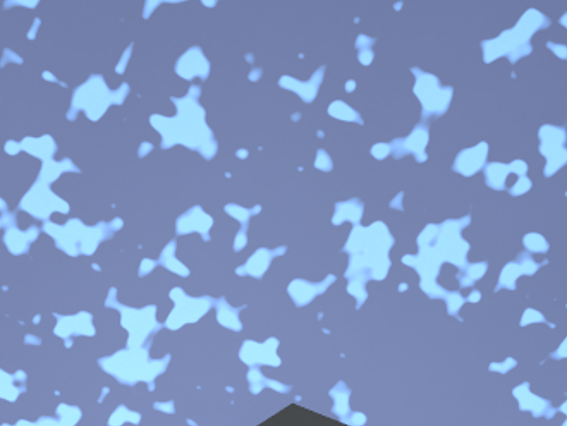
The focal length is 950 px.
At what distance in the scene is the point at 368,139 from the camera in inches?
7.37

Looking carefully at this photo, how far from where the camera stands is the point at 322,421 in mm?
201

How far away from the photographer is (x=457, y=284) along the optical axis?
0.197m

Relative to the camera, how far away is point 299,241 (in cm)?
19.3

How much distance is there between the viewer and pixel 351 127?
0.186 meters

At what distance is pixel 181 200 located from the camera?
0.622ft

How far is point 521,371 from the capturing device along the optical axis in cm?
20.3

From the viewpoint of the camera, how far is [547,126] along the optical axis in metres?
0.188

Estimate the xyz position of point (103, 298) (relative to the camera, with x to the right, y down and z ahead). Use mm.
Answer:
(-37, 18, 195)

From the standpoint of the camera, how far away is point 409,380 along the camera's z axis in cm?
20.3
